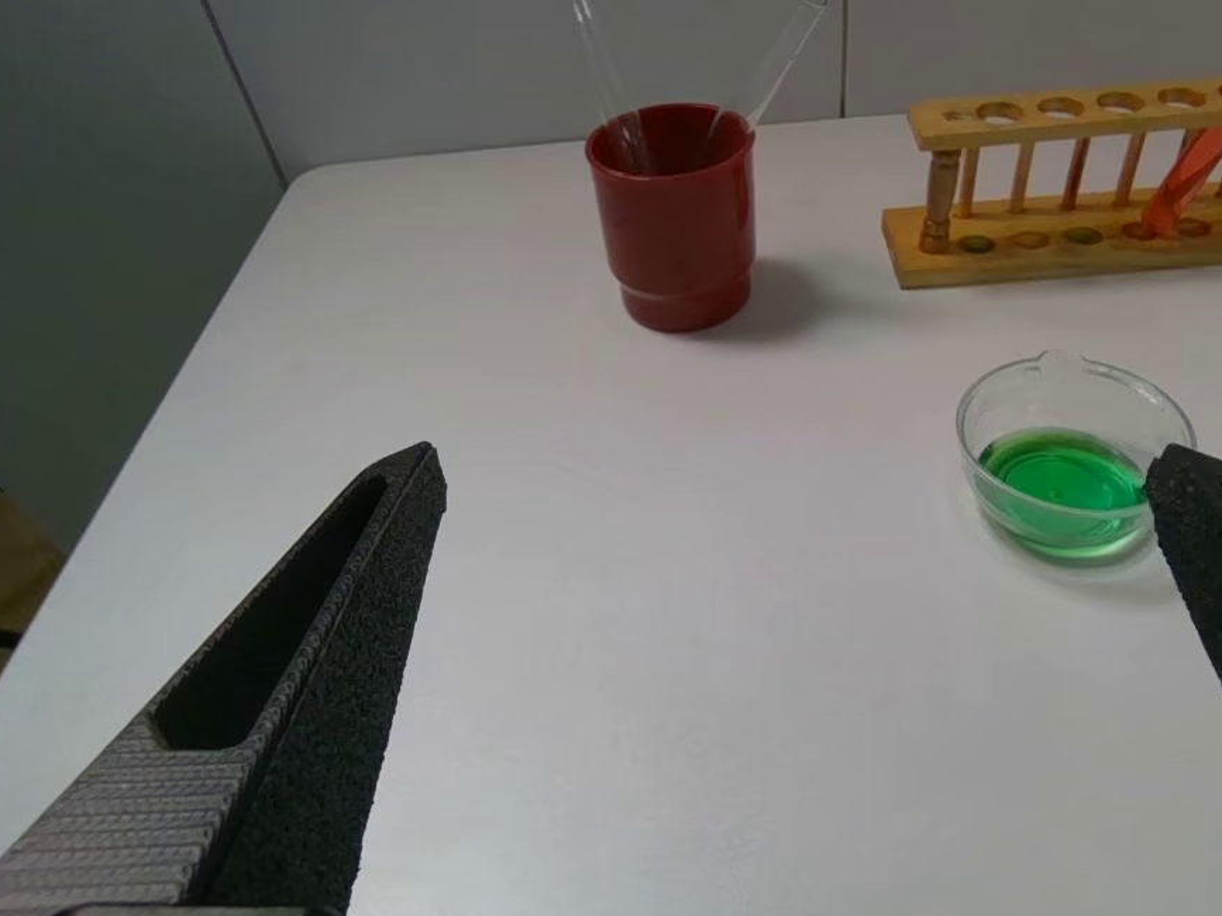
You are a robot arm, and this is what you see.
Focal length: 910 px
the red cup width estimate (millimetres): 76
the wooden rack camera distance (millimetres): 500
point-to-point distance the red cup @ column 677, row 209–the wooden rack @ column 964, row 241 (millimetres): 169
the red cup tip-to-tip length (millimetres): 117
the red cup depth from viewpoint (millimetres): 433
